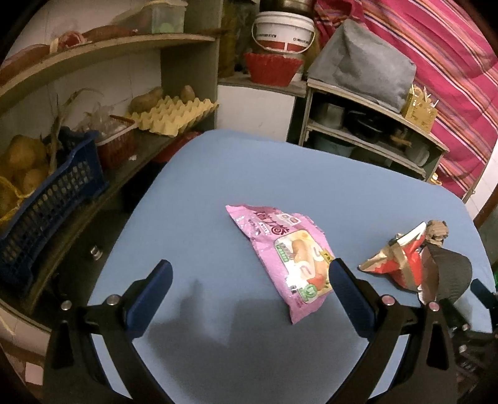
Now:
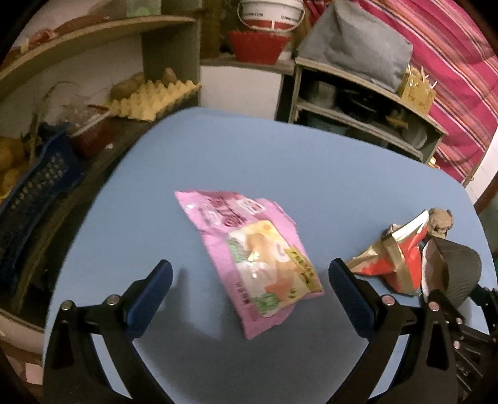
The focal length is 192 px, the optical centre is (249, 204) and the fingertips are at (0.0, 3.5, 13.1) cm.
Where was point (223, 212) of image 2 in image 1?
[269, 223]
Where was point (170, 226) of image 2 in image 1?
[220, 234]
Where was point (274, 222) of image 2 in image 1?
[309, 231]
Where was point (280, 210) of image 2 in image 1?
[312, 222]
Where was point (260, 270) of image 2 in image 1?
[302, 267]
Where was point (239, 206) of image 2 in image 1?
[279, 219]
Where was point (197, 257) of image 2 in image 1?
[245, 260]
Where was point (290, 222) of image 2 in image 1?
[321, 232]
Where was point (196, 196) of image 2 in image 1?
[243, 209]
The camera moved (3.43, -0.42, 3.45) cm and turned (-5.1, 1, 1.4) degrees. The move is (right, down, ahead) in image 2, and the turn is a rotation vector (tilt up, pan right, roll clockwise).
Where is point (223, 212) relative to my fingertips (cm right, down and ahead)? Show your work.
Match in image 1: (269, 223)
Lens distortion: small
Corrected for the turn = (269, 223) rotated by (5.1, -1, -1.4) degrees = (266, 205)
Shift in x = 266 - 223 = 43 px
Pixels from centre = 266 - 249 = 17 px
Depth = (focal length · move right - pixels from centre · move ahead) / shift = (192 · 3.43 - 17 · 3.45) / 43 = (658.56 - 58.65) / 43 = 599.91 / 43 = 14.0 cm
Right of the camera = (x - centre x) · depth / focal length = (223 - 249) · 14.0 / 192 = -1.9 cm
Down from the camera = (y - centre y) · depth / focal length = (212 - 204) · 14.0 / 192 = 0.6 cm
From the fingertips = (right, down, depth) - fingertips = (-1.9, 0.6, 14.0) - (0.0, 3.5, 13.1) = (-1.9, -2.9, 0.9) cm
Between the fingers? no
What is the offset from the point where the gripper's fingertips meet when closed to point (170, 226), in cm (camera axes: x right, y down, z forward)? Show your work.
Match in image 1: (220, 234)
Lens distortion: too large to triangulate
Depth ≈ 15.2 cm
Right of the camera ≈ -6.7 cm
Down from the camera ≈ 1.9 cm
From the fingertips = (right, down, depth) - fingertips = (-6.7, 1.9, 15.2) - (0.0, 3.5, 13.1) = (-6.7, -1.6, 2.1) cm
Between the fingers? no
